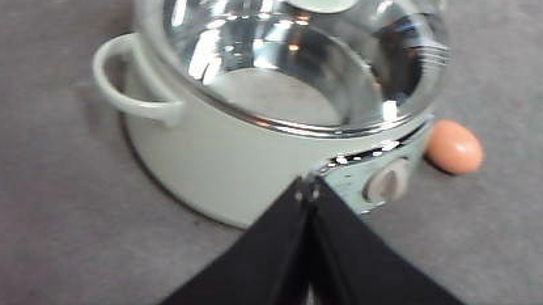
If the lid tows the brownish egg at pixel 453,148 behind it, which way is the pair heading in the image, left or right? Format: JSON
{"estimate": "left"}
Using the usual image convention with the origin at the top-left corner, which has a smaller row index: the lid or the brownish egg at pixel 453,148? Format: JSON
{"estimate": "the lid"}
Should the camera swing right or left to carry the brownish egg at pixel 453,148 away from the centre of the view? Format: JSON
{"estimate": "left"}
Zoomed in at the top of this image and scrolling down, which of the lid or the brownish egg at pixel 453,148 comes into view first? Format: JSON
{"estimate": "the lid"}
